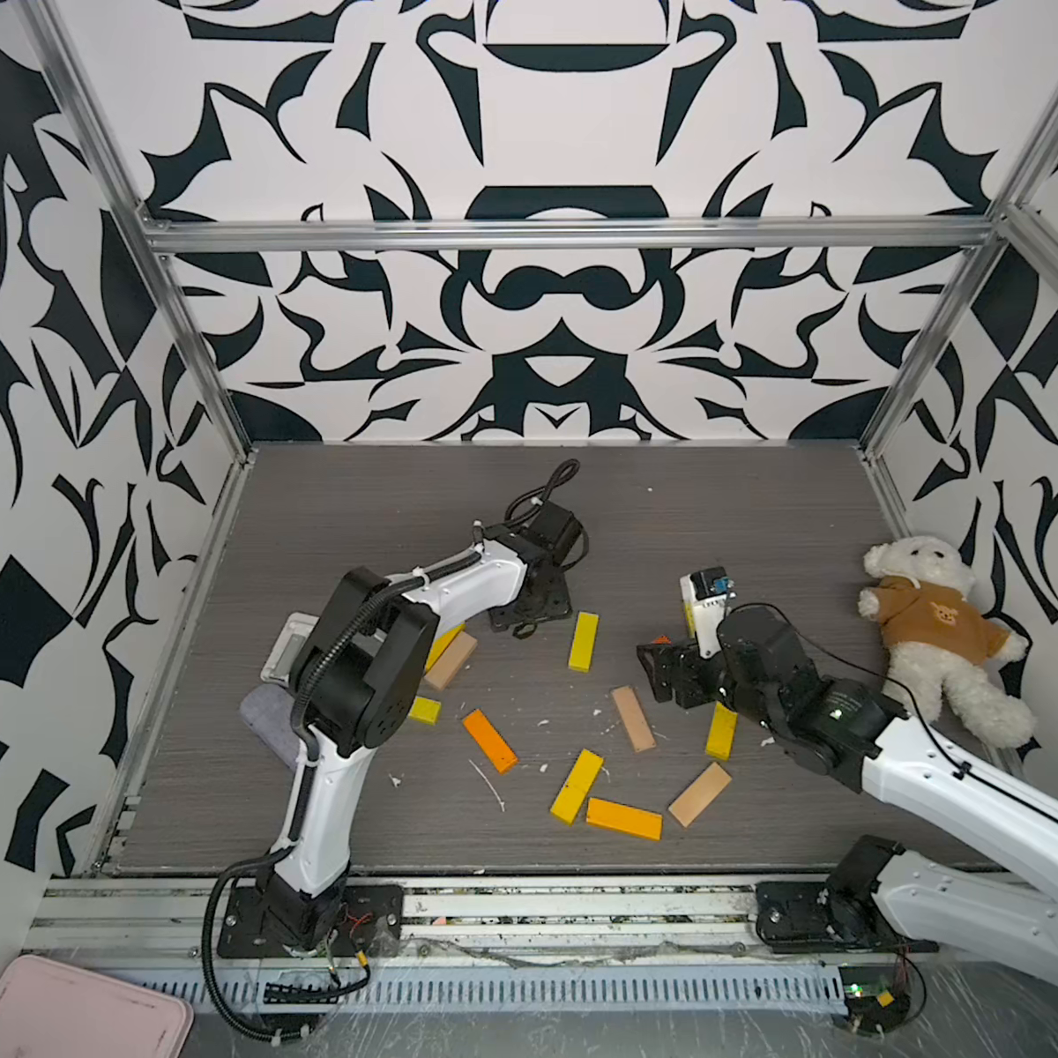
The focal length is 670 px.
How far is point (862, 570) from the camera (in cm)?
104.0
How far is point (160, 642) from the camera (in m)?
1.029
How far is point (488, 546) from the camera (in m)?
0.715
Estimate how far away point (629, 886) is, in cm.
78.9
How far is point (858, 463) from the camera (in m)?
1.241
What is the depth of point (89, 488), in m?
0.859
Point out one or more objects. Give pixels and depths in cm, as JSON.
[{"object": "natural wood block", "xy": [690, 805], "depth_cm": 82.9}, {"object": "yellow block", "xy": [587, 765], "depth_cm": 86.3}, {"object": "orange-yellow block", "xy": [637, 821], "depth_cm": 81.9}, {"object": "orange block", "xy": [479, 725], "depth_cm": 89.6}]
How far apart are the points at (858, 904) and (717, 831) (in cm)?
18.5
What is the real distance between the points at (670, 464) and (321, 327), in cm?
66.0
